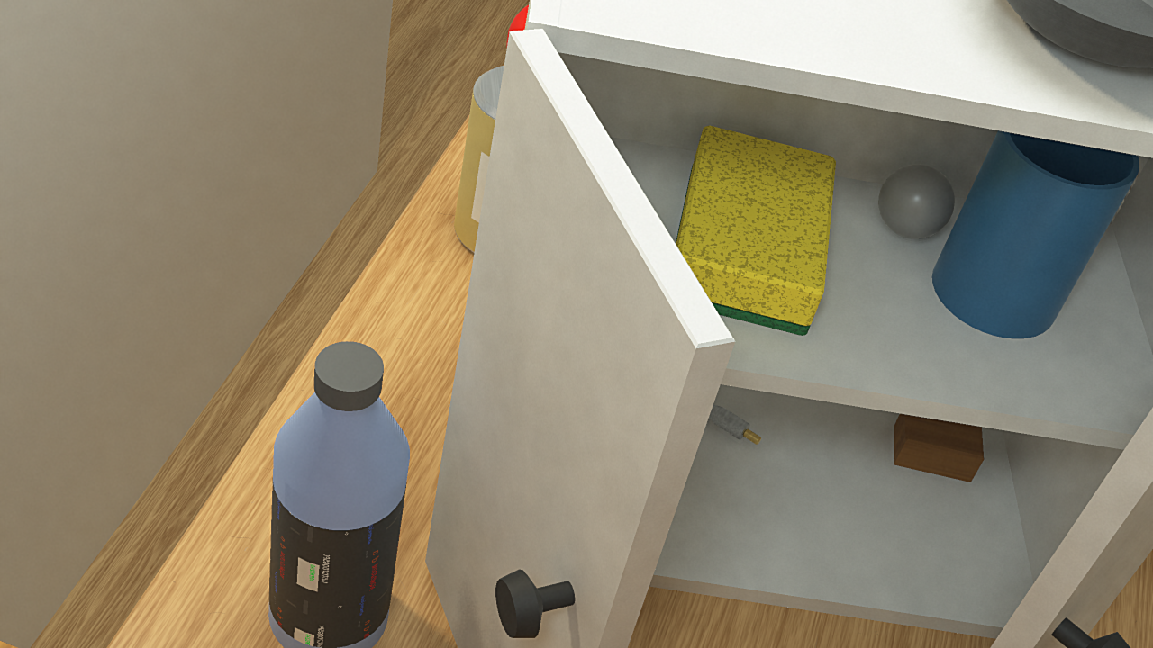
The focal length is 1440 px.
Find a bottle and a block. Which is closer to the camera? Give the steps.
Bottle: at (337, 507), depth ≈ 65.1 cm
Block: at (938, 446), depth ≈ 87.6 cm
Comparison: 65.1 < 87.6
Closer to the camera: bottle
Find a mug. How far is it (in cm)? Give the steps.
Location: (1029, 231)
Edges: (965, 199), (1089, 257)
Size in pixels = √((1089 - 965)² + (257 - 199)²) = 137 px
True size ≈ 6.5 cm
Depth = focal length · true size / size in pixels = 1440 · 6.5 / 137 = 68.3 cm
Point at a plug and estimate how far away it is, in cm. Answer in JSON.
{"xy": [732, 424], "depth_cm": 88.0}
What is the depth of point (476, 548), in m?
0.700
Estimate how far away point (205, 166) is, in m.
1.555
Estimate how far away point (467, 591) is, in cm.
72.5
